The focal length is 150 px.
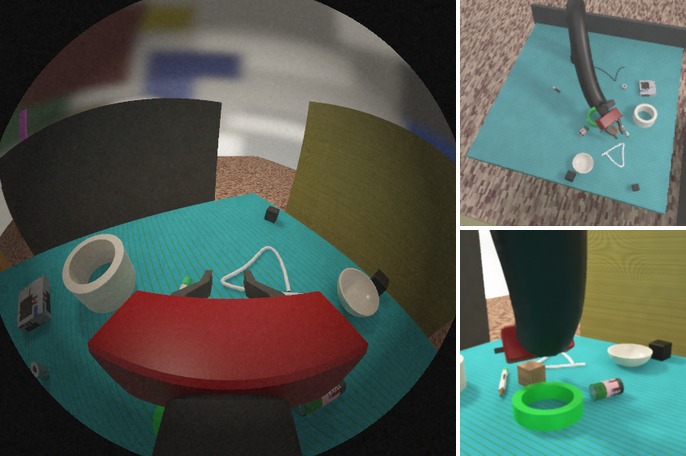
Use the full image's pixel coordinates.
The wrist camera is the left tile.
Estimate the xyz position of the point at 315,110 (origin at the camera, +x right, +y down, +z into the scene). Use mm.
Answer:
(305, -410, 352)

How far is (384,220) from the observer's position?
28.2 centimetres

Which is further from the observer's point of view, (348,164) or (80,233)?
(80,233)

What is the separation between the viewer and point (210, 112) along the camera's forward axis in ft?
1.439

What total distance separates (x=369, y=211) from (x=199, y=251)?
0.499 metres

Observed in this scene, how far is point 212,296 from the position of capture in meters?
0.172

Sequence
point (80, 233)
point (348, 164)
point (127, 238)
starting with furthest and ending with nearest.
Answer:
1. point (80, 233)
2. point (348, 164)
3. point (127, 238)

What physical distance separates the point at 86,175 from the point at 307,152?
2.516ft

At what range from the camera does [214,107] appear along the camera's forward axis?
0.433 m

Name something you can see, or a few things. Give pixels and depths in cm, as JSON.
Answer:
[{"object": "bowl", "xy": [358, 293], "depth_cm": 16.7}, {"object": "cube", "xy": [271, 214], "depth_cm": 30.9}, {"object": "block", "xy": [380, 282], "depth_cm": 14.7}]

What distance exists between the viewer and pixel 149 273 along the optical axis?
18.5 cm

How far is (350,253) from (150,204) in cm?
75.6

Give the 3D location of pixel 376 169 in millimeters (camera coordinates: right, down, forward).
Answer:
(433, -170, 265)

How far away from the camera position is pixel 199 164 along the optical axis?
0.546 meters

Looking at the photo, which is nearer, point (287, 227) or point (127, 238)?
point (127, 238)

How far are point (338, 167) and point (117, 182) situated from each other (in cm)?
73.3

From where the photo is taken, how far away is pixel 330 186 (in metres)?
0.423

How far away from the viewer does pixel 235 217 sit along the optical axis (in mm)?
321
